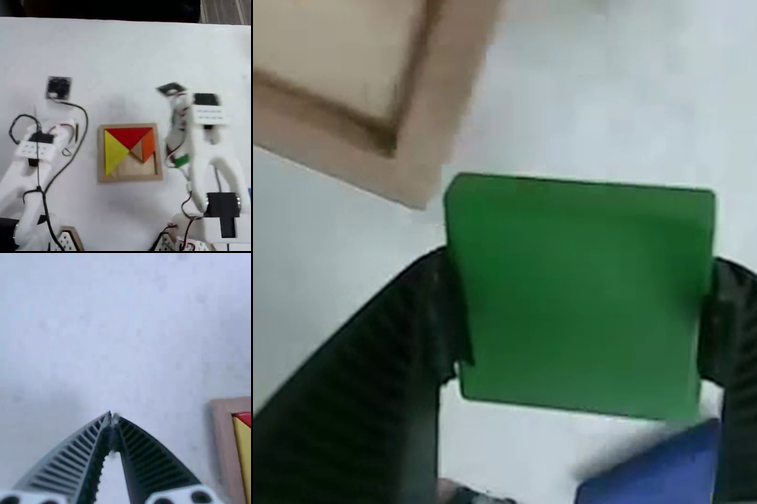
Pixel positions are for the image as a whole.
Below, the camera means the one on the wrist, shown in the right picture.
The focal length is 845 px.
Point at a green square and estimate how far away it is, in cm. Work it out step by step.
Location: (577, 301)
Opposite edges: (460, 290), (702, 306)
Size in pixels = sqrt((702 - 460)^2 + (306 - 290)^2) = 243 px
Physical size ≈ 3.6 cm
Depth = focal length * physical size / size in pixels = 845 * 3.6 / 243 = 12.5 cm
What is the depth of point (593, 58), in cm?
16.4
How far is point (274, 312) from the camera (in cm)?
20.6
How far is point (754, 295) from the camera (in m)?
0.12
